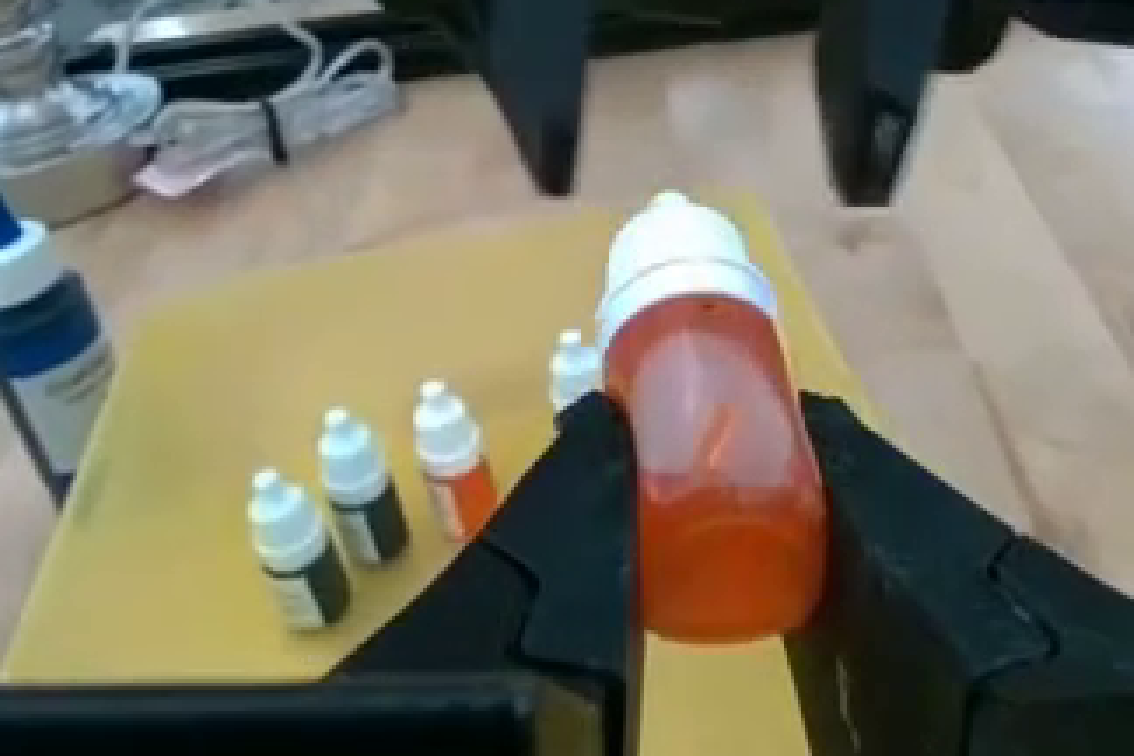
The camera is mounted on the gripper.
Checking: how far is the food coloring bottle from my camera right now? Give it in centimetres.
9.3
What does the food coloring bottle measure across? Give it in centimetres.
1.4
